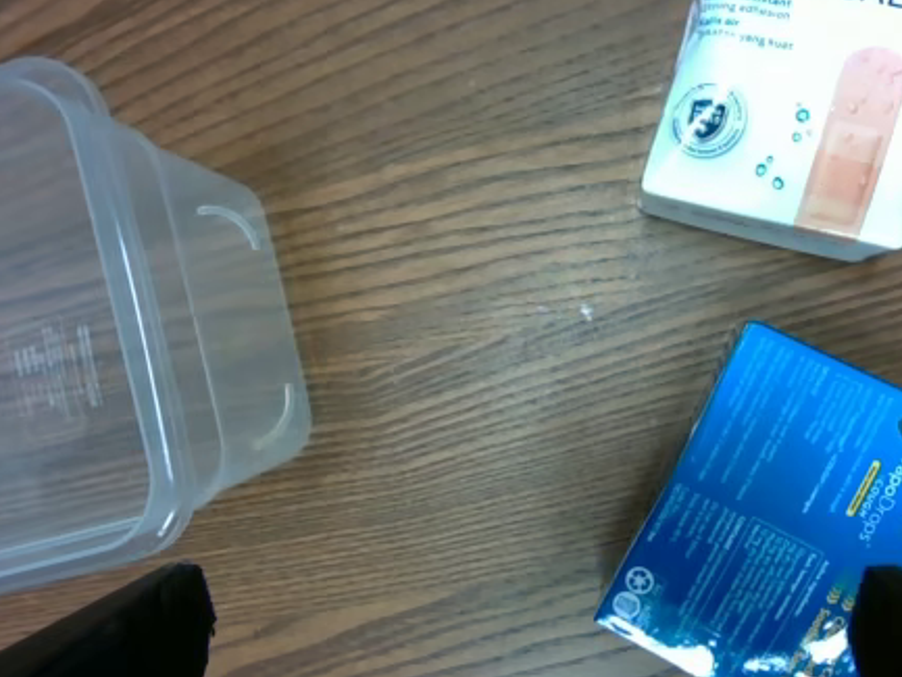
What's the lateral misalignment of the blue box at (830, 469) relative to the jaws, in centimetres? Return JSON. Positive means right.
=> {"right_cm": 9.4}
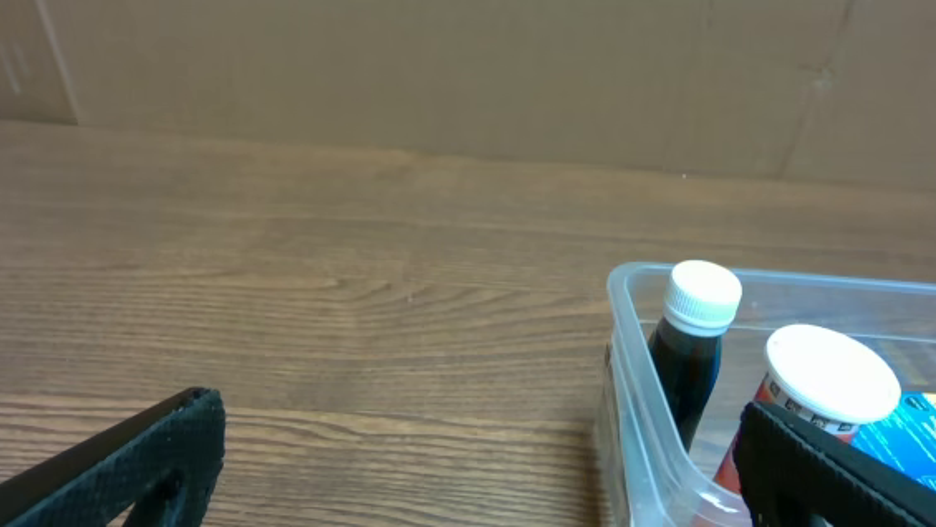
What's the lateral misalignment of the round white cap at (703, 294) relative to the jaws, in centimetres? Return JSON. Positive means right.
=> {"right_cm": 9.3}
